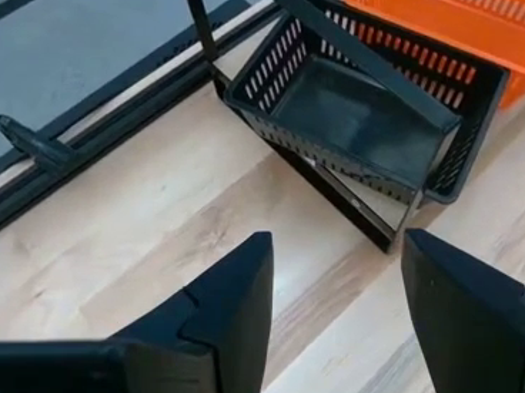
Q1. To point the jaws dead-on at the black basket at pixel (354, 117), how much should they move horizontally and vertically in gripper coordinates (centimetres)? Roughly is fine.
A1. Right by 4 cm, down by 3 cm.

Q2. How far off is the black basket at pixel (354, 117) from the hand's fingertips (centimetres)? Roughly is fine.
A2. 26 cm.

